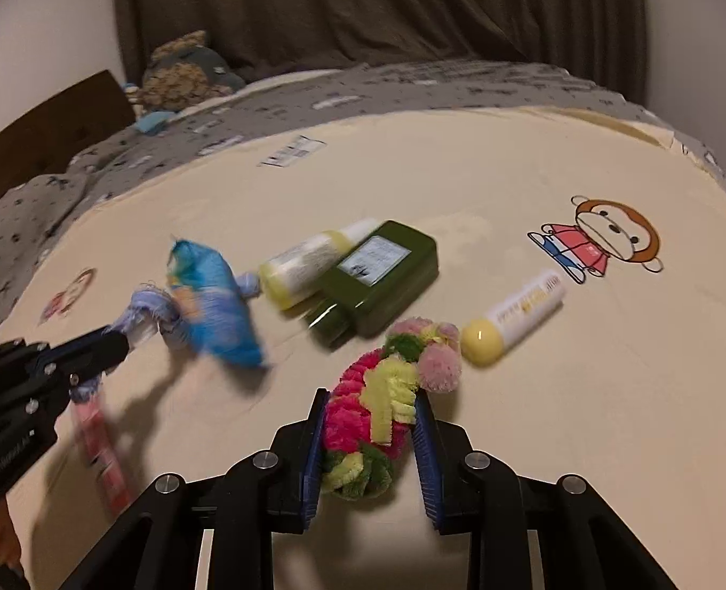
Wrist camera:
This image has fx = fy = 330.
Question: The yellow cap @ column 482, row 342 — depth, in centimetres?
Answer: ~13.9 centimetres

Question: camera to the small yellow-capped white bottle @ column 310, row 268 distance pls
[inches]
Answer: ~7.1 inches

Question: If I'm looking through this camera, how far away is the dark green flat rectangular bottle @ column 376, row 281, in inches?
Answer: ~6.4 inches

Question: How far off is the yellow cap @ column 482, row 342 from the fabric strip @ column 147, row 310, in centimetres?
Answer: ~17.0 centimetres

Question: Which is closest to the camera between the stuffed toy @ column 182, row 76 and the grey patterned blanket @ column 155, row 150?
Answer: The grey patterned blanket

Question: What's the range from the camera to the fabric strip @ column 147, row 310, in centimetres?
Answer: ~14.9 centimetres

